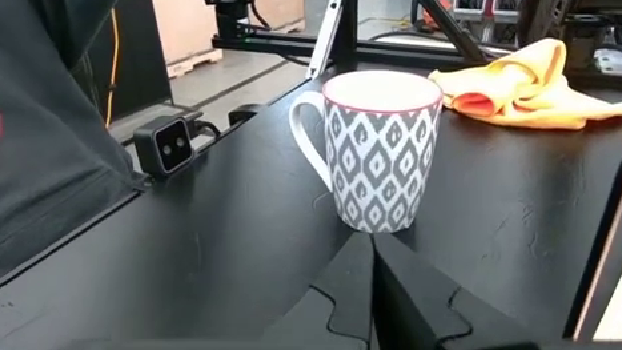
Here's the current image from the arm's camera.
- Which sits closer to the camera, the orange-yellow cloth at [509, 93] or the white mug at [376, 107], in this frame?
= white mug
